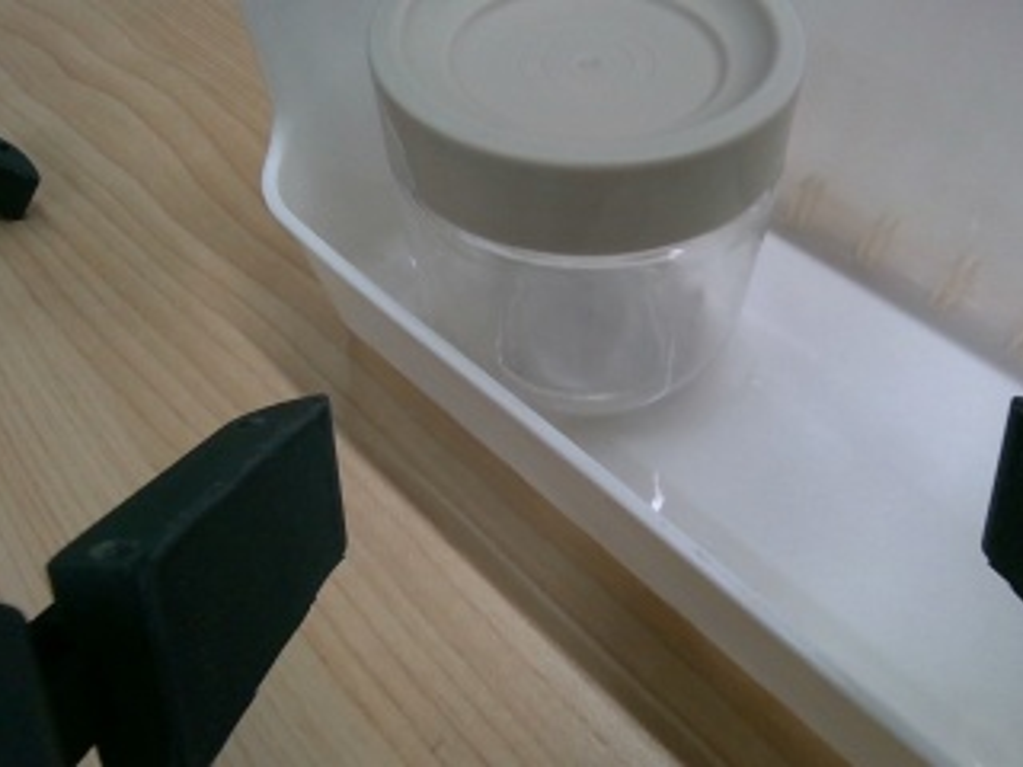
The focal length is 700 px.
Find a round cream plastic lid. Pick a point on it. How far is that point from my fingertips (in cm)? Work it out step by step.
Where the fingertips would meet: at (654, 436), depth ≈ 11.2 cm
Round cream plastic lid: at (589, 116), depth ≈ 11.7 cm
Ahead = object depth − fingertip depth = 11.7 − 11.2 = 0.5 cm
Right of the fingertips ≈ -1.0 cm
Down from the fingertips ≈ -5.3 cm
Distance = √(ahead² + right² + down²) = √(0.5² + (-1.0)² + (-5.3)²) = 5.4 cm
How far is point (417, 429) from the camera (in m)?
0.179
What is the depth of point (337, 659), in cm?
14.7
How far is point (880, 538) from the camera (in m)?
0.165
